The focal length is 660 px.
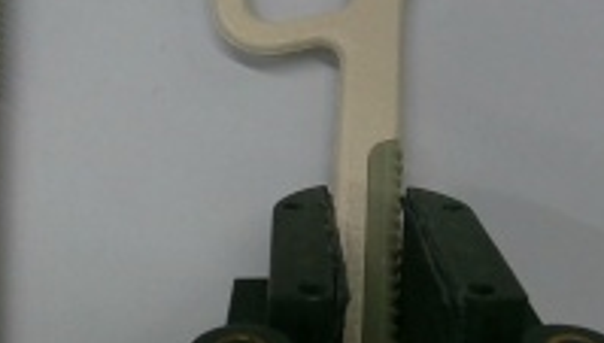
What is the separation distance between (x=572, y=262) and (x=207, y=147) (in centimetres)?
6.7

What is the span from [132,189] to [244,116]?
25mm

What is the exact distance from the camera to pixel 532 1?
130 millimetres

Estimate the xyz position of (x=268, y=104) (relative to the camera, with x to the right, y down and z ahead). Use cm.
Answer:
(-0.6, -1.3, 12.6)

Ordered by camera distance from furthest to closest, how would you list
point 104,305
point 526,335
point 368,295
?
point 104,305 → point 368,295 → point 526,335

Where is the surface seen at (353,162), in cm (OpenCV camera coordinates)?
(0.8, -0.1, 9.8)

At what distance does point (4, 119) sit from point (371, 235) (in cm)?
7.9

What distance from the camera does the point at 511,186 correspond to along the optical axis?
0.379 feet

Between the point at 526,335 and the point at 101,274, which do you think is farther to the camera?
the point at 101,274

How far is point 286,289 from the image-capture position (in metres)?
0.07

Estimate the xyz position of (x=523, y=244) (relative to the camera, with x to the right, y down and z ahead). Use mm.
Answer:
(38, 12, 111)

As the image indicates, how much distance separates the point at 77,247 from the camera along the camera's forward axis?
117mm

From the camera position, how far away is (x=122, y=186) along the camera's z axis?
0.398 feet

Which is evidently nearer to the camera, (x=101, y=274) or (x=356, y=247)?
(x=356, y=247)

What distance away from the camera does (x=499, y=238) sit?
0.11 m

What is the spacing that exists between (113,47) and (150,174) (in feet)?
0.10

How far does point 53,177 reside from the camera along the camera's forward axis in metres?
0.12

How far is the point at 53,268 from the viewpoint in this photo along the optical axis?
4.58 inches

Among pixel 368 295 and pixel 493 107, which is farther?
pixel 493 107

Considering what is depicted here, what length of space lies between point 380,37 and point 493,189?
0.03 metres

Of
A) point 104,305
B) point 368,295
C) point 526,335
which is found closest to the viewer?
point 526,335

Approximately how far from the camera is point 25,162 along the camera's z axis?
12.5 centimetres

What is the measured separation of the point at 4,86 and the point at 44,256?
3.7cm
